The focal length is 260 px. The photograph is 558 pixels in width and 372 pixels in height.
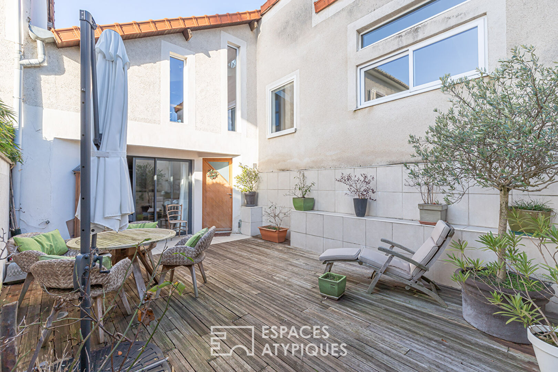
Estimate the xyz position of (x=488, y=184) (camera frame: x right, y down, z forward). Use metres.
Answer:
(2.42, -0.02, 3.02)

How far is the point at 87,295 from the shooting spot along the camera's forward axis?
4.90 ft

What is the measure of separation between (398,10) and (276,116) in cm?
346

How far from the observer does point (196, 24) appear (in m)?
6.02

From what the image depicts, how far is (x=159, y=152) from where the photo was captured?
20.7ft

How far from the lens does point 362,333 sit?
2.40 meters

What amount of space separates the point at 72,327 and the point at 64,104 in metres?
4.09

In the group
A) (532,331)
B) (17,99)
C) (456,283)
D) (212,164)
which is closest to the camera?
(532,331)

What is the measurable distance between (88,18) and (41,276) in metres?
2.05

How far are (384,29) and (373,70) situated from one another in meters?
0.72

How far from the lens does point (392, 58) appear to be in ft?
15.3

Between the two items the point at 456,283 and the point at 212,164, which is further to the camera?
the point at 212,164

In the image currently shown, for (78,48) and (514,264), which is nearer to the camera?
(514,264)

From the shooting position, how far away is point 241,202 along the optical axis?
7.21 meters

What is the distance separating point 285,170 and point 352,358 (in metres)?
4.78

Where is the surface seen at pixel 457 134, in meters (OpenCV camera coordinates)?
(1.77, -0.51, 2.59)

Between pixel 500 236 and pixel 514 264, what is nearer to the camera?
pixel 514 264

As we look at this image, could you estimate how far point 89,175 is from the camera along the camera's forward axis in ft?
5.20

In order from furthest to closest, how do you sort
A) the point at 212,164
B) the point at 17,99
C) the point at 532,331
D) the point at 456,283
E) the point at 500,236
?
the point at 212,164 → the point at 17,99 → the point at 456,283 → the point at 500,236 → the point at 532,331

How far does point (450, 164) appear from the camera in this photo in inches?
114

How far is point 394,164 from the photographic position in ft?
14.6

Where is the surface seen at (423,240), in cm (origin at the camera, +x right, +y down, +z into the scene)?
(204, 76, 369)

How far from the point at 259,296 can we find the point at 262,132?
16.3 ft
